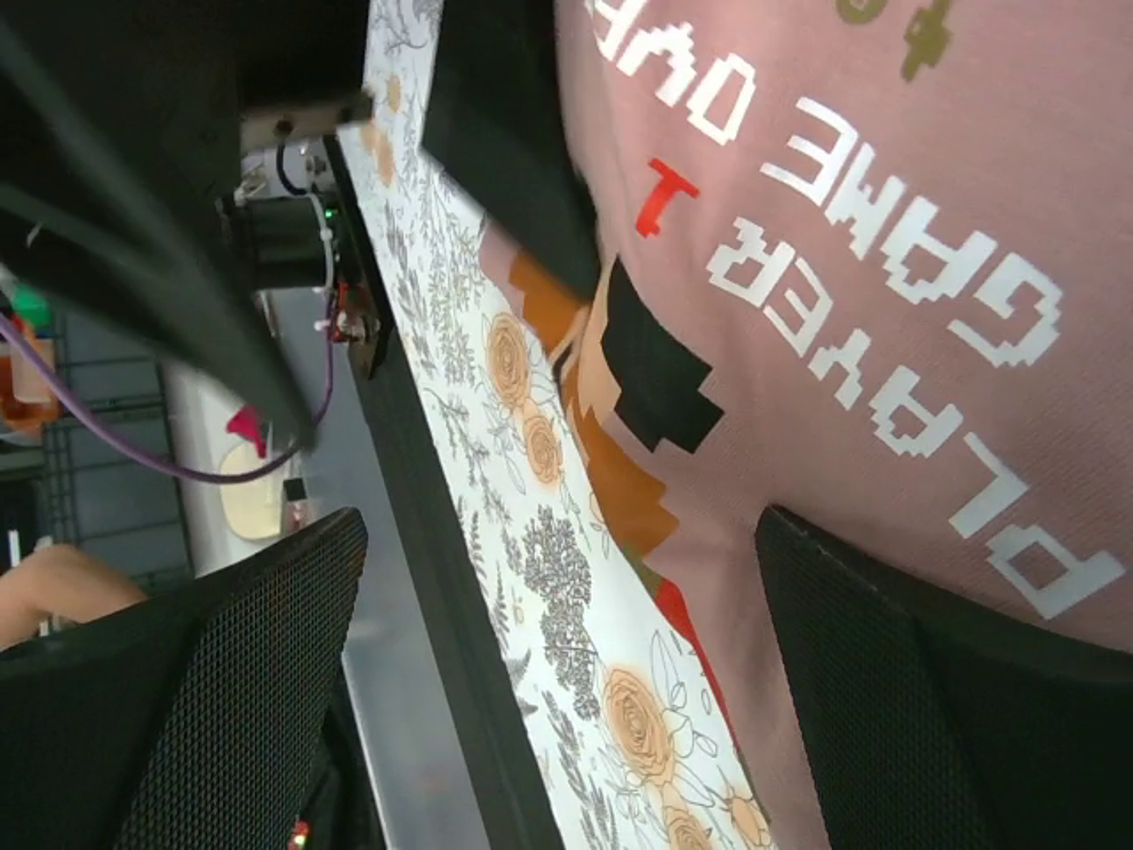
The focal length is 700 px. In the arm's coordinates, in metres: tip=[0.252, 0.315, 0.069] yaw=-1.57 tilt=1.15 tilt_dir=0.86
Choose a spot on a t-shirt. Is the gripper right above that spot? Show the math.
T-shirt: at (859, 317)
Going straight down, the gripper lands at: (654, 502)
Error right in the image ≈ 0.052 m
Error up in the image ≈ 0.046 m
Image right, in the arm's axes = (cos(yaw), sin(yaw)) = (cos(-1.57), sin(-1.57)) = (0.001, -1.000)
Image up, in the arm's axes = (-sin(yaw), cos(yaw)) = (1.000, 0.001)
Move = error right × image right + error up × image up = 0.052 × (0.001, -1.000) + 0.046 × (1.000, 0.001) = (0.046, -0.052) m
New position = tip + move = (0.252, 0.315) + (0.046, -0.052) = (0.298, 0.263) m
Length of the move = √(0.046² + (-0.052)²) = 0.069 m
Lined up (within 0.02 m)? 0.069 ≥ 0.02, so no
